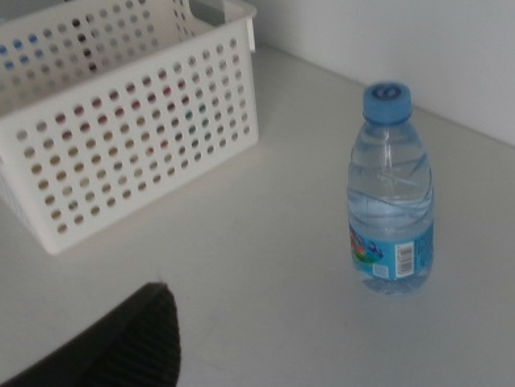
The lateral move that lines the hand up with the dustbin at (105, 111) is 19.0 cm to the left.
Aligning the TCP with the bottle at (390, 190) requires a shift to the right.
The forward distance from the fingertips along the gripper's pointing direction to the dustbin at (105, 111) is 37.4 cm.
Along where the gripper points, the separation between its tips and the bottle at (390, 190) is 27.5 cm.
